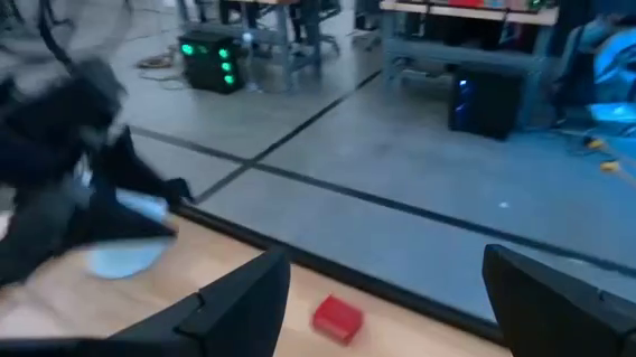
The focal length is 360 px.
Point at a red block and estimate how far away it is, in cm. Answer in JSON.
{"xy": [337, 320], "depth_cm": 46.5}
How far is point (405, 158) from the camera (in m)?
2.532
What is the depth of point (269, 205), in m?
2.098
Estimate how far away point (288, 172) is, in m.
2.379
